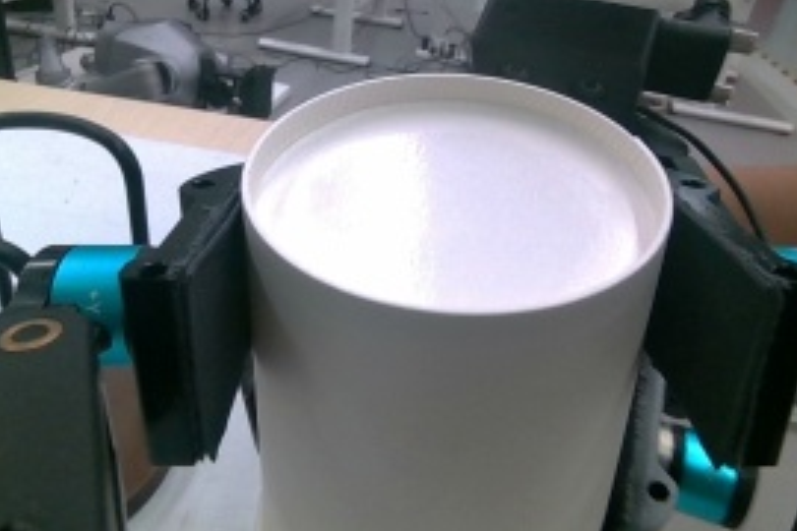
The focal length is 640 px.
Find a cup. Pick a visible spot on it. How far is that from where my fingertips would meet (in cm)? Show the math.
Where the fingertips would meet: pixel (442, 238), depth ~ 11.2 cm
Cup: pixel (453, 293), depth ~ 7.9 cm
Forward = object depth - fingertip depth = 7.9 - 11.2 = -3.3 cm
Right of the fingertips ~ -0.2 cm
Down from the fingertips ~ 0.5 cm
Straight-line distance = sqrt(forward**2 + right**2 + down**2) = sqrt((-3.3)**2 + (-0.2)**2 + 0.5**2) = 3.3 cm
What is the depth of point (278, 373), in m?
0.088
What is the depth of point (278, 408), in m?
0.090
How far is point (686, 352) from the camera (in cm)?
8.7
